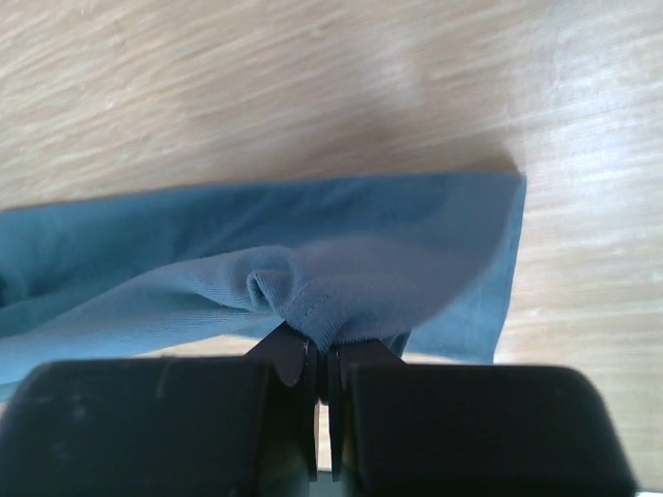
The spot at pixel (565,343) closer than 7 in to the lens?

No.

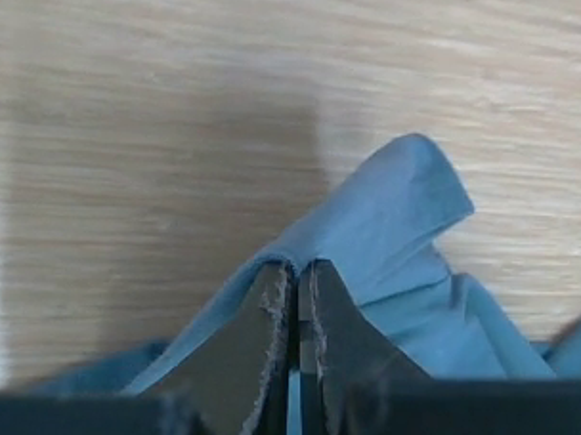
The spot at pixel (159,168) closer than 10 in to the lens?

No.

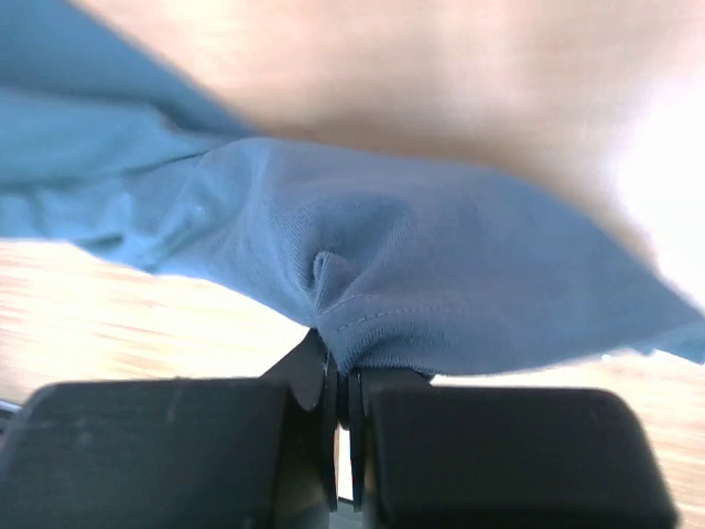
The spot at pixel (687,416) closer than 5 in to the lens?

No.

